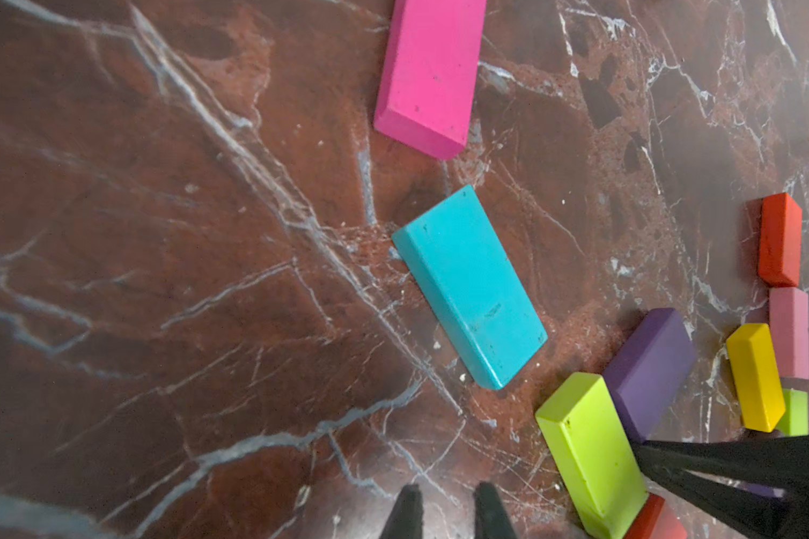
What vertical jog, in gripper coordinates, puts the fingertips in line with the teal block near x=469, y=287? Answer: 0.04 m up
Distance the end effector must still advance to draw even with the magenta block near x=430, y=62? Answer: 0.07 m
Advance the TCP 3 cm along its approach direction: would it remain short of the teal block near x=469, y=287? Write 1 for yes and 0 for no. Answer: 1
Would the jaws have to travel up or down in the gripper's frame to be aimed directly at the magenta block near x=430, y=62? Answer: up
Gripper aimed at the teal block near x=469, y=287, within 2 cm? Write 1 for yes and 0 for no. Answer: 0
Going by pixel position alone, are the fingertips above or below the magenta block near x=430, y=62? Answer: below
